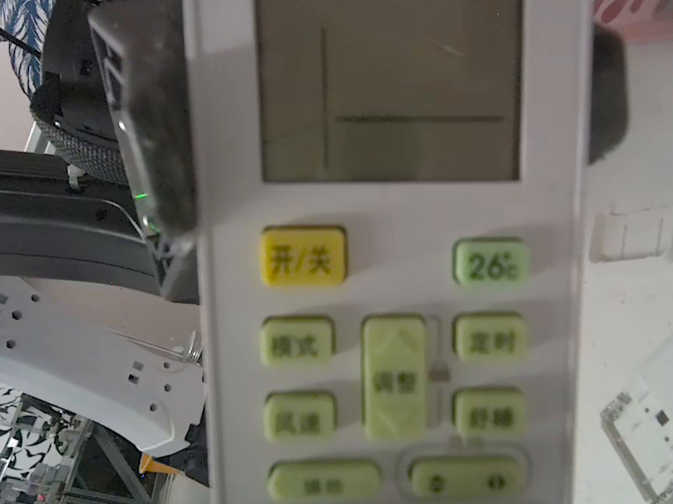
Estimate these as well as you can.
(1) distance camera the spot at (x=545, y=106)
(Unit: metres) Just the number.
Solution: 0.064
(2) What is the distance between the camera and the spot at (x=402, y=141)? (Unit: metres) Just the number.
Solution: 0.068
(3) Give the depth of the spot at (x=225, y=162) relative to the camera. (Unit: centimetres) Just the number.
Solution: 7.1
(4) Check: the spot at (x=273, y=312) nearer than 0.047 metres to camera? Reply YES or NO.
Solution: NO.
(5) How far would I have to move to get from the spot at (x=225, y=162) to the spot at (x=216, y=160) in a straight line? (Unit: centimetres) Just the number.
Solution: 0.1
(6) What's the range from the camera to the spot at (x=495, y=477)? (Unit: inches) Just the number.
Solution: 2.9
